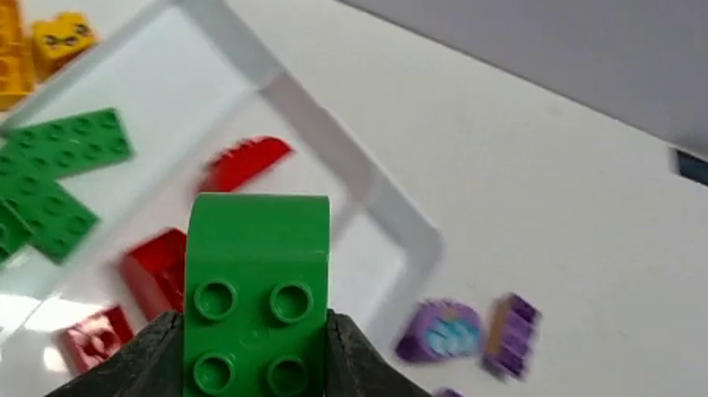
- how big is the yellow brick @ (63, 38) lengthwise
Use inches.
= 1.4
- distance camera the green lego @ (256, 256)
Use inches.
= 5.4
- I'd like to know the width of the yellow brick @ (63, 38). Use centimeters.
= 2.4
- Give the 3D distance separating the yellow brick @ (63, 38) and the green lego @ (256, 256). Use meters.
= 0.260
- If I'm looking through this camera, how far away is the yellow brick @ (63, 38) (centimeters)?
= 33.8
